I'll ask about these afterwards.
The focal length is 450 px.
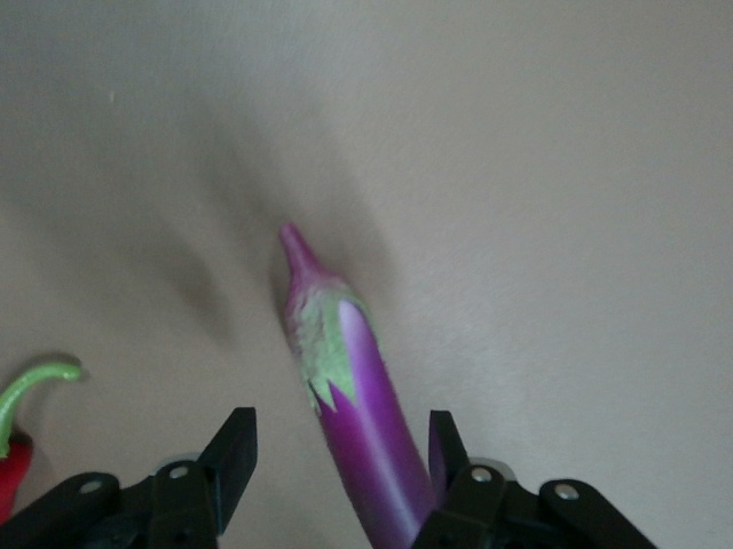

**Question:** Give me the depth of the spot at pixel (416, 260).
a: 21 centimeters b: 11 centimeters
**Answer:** a

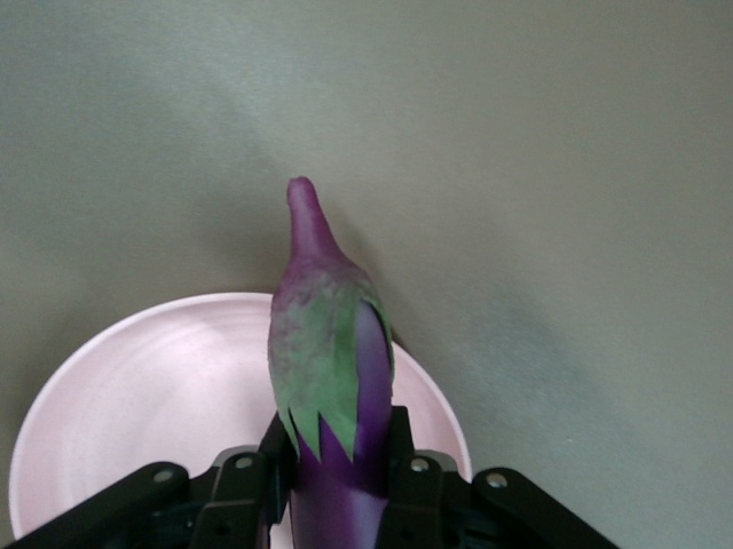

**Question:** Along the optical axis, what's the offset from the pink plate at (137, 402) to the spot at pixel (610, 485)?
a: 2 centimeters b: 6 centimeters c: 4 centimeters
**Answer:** c

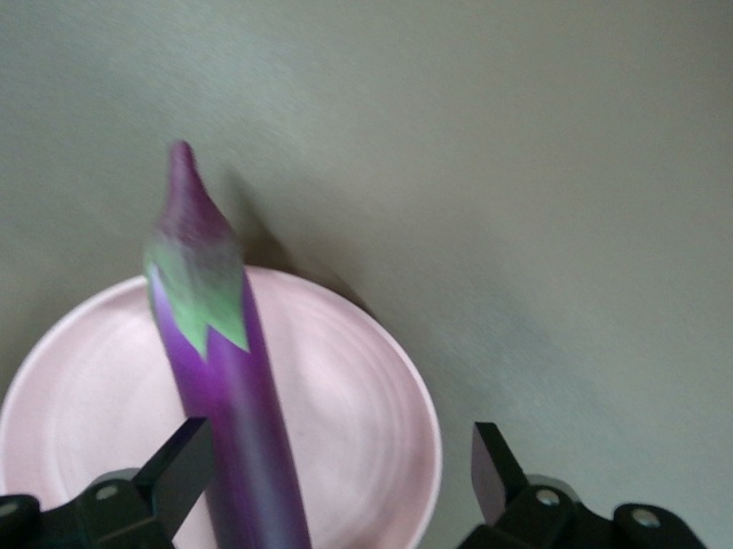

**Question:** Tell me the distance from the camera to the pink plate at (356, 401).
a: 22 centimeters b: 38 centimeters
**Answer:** a

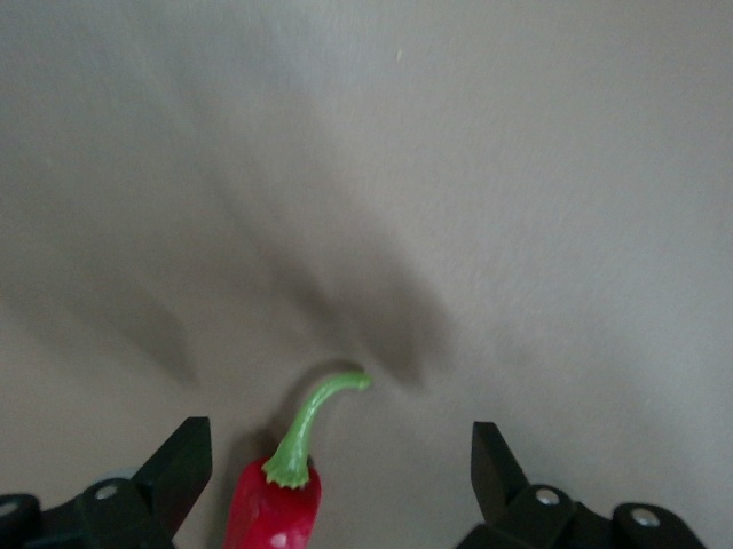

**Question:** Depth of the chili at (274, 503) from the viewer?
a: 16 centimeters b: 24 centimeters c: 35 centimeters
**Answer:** a

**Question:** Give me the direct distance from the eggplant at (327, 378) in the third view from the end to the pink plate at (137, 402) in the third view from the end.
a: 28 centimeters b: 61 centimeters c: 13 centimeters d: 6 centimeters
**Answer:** c

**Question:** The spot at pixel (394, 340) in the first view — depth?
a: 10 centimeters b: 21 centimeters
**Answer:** b

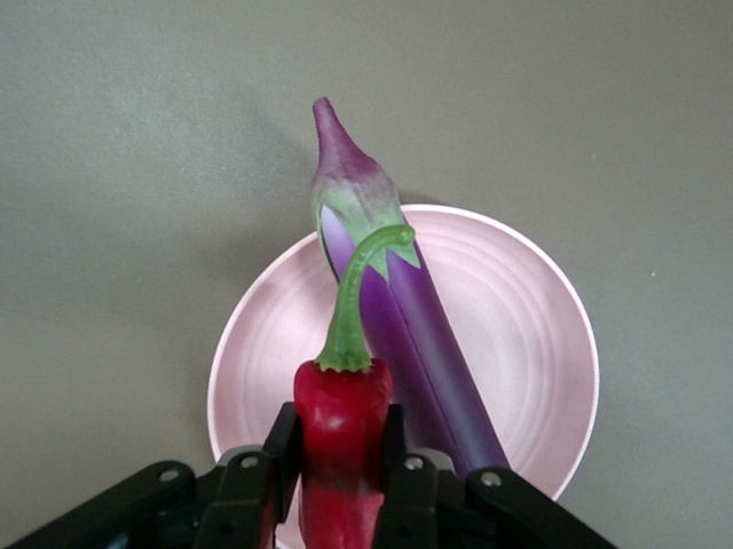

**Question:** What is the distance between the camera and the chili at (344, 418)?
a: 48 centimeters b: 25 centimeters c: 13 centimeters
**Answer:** c

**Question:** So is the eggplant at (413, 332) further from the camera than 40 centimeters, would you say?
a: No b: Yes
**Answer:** a

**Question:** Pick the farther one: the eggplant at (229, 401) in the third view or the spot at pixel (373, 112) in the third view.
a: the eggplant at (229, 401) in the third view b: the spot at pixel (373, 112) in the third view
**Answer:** b

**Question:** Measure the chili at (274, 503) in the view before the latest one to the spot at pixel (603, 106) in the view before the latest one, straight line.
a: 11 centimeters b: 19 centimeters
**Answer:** b

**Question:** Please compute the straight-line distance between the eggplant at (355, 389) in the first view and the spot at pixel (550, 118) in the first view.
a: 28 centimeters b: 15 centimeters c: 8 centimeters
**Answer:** b

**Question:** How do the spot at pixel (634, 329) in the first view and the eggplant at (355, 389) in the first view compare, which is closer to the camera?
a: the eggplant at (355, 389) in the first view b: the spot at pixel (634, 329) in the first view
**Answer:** a

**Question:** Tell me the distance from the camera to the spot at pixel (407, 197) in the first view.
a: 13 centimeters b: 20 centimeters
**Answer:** b

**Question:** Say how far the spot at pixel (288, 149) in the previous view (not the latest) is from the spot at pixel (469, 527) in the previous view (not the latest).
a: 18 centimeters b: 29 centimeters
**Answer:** a

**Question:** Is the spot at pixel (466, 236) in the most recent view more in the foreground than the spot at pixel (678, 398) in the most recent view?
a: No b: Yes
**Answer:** b

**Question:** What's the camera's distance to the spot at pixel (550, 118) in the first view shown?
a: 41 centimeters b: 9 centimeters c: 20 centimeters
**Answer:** c

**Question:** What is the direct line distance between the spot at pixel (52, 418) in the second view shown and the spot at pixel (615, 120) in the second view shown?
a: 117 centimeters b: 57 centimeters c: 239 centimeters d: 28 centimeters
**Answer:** d

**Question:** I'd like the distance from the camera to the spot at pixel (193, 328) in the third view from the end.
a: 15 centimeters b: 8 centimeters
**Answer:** a

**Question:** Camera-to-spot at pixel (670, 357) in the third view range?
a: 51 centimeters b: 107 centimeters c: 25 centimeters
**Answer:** c

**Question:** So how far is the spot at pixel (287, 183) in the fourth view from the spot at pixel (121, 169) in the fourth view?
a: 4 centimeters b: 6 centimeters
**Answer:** b

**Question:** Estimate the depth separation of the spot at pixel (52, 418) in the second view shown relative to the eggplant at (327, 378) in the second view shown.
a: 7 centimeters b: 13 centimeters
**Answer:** a

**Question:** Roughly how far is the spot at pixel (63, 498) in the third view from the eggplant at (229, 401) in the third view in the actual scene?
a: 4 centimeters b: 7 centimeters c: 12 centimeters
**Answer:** c

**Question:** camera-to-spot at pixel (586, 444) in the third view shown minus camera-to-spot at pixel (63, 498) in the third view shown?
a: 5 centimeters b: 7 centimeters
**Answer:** a

